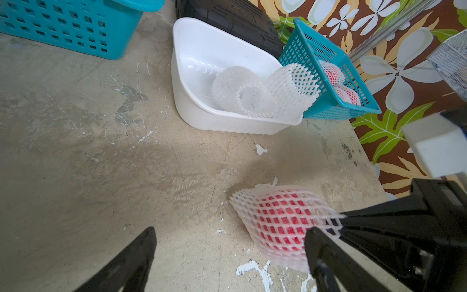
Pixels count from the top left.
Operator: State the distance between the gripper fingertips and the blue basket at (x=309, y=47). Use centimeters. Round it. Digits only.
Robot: 44
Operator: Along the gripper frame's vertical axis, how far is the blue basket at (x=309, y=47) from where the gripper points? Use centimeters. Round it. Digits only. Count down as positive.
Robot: -11
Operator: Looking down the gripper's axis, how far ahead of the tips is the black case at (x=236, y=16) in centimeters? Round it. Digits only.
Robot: 34
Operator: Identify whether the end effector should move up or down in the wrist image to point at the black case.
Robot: up
